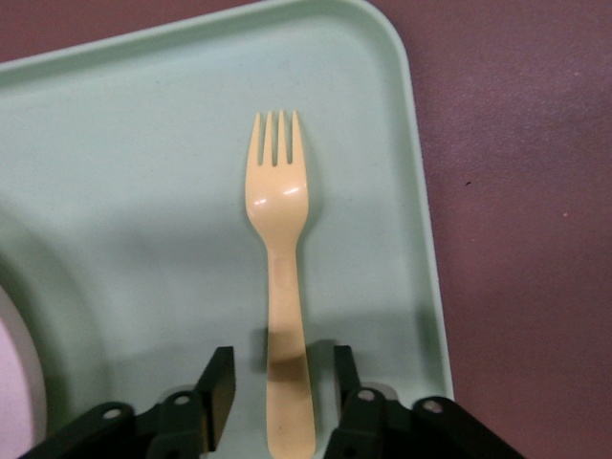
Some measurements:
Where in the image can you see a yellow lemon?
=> Not in frame
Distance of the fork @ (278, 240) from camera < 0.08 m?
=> No
